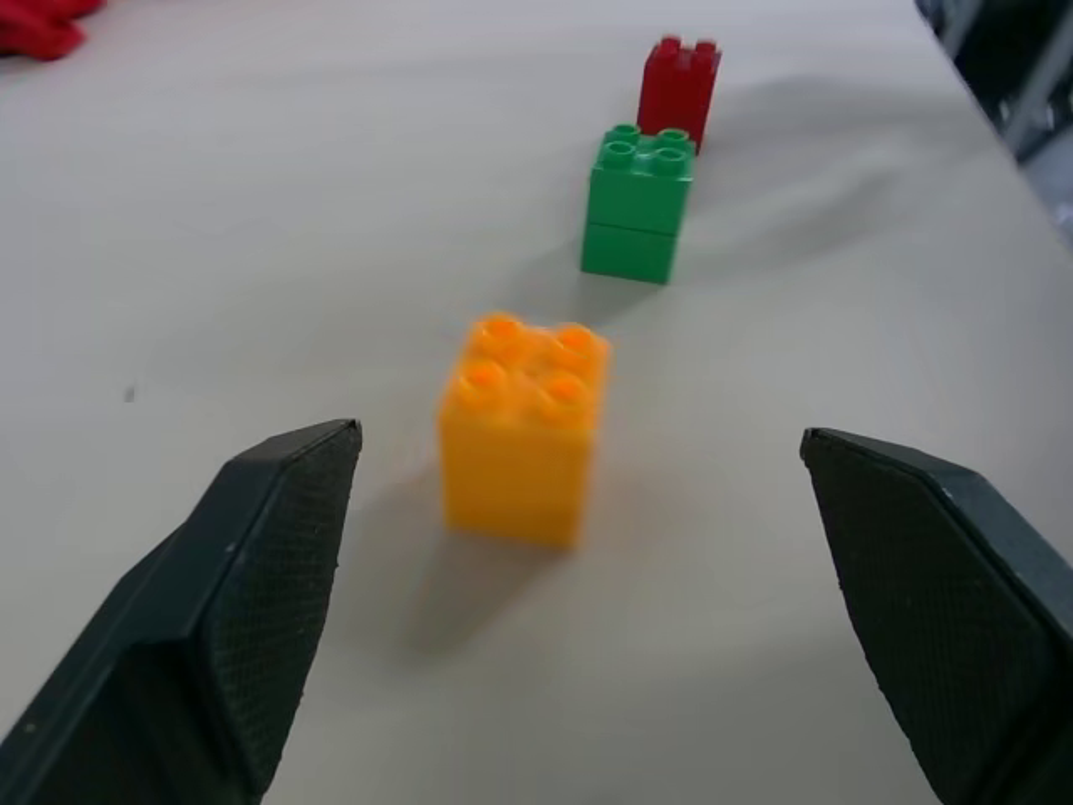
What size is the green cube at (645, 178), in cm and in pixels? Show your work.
True size ≈ 3.1 cm
Edge pixels: (590, 173), (689, 183)
Size in pixels = √((689 - 590)² + (183 - 173)²) = 100 px
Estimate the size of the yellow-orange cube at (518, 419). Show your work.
True size ≈ 4.8 cm
Edge pixels: (499, 536), (534, 327)
Size in pixels = √((534 - 499)² + (536 - 327)²) = 212 px
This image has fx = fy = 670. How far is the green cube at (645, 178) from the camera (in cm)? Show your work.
Distance from the camera = focal length × true size / size in pixels = 670 × 3.1 / 100 = 20.8 cm
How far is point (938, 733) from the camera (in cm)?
6.9
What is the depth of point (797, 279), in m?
0.229
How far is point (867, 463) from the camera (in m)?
0.086
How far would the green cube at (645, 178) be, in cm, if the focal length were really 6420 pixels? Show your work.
Distance from the camera = focal length × true size / size in pixels = 6420 × 3.1 / 100 = 199.0 cm
